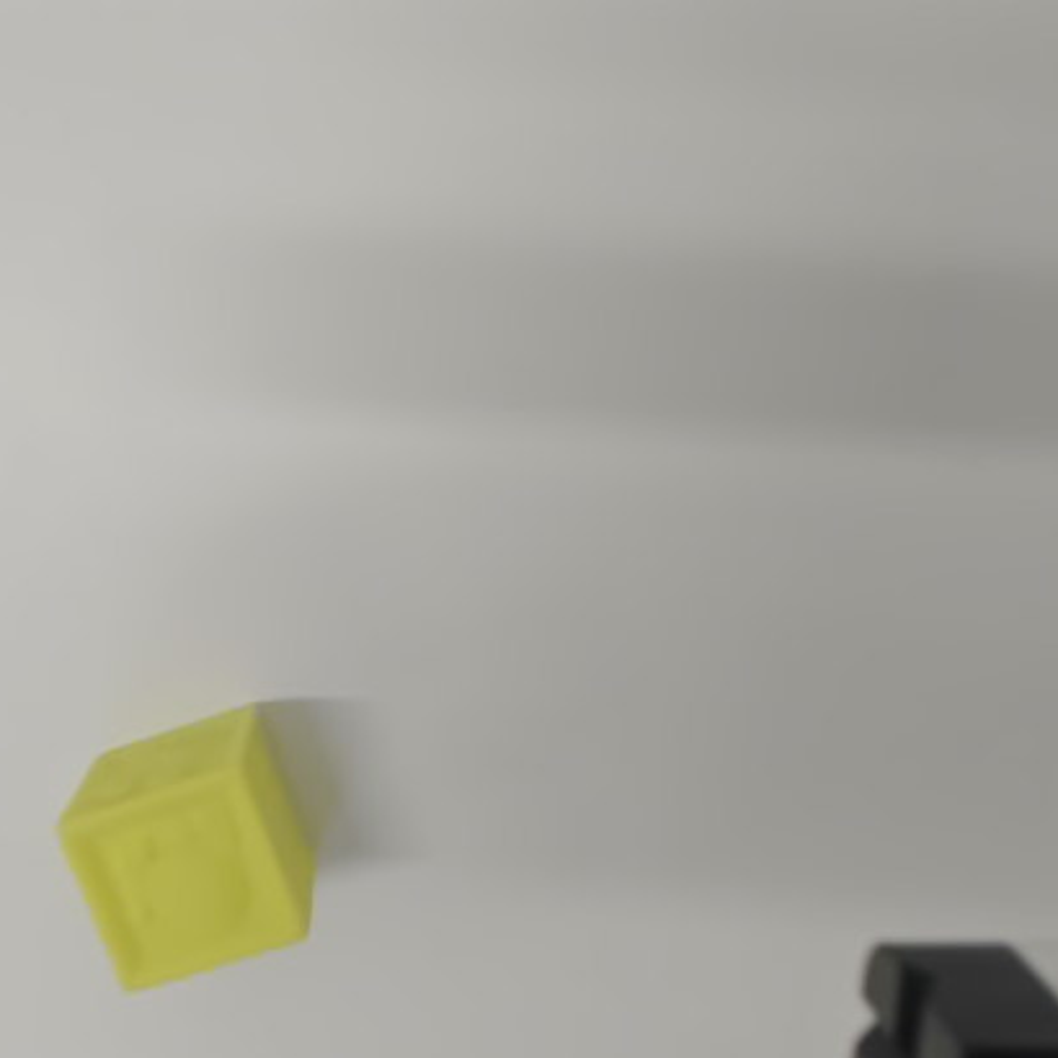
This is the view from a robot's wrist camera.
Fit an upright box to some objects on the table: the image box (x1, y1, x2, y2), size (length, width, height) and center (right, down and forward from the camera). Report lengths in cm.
yellow cube block: [59, 707, 315, 988]; [5.8, 5.8, 5.2]; [-9.6, 8.9, 36.9] cm

